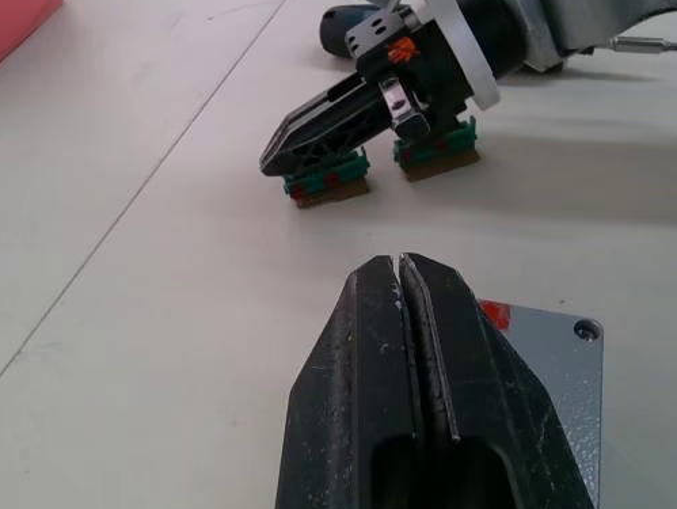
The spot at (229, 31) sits 45.7 centimetres from the camera.
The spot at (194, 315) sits 26.3 centimetres from the camera.
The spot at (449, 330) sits 7.0 centimetres from the camera.
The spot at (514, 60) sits 24.5 centimetres from the camera.
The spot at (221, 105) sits 38.2 centimetres from the camera.
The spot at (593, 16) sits 22.2 centimetres from the camera.
